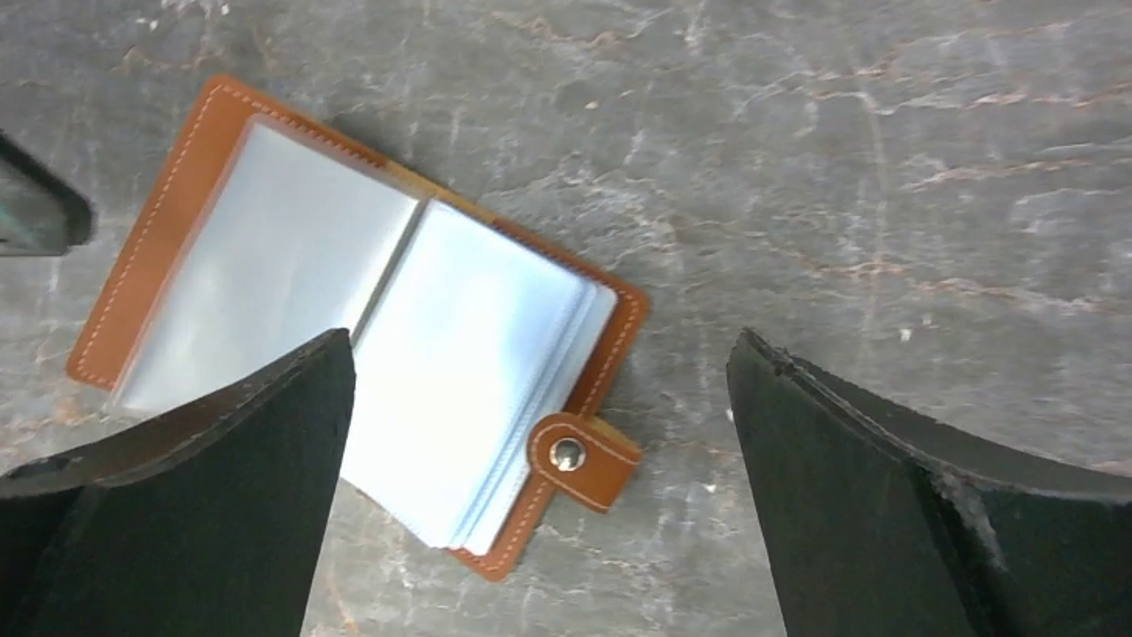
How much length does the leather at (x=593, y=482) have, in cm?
Best guess, 3.1 cm.
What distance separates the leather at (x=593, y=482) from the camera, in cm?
I'd estimate 19.5 cm.
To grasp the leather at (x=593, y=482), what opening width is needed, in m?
Somewhere near 0.022 m.
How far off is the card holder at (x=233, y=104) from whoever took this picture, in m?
Somewhere near 0.202 m.
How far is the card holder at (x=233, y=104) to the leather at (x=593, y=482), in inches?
Around 6.1 in.
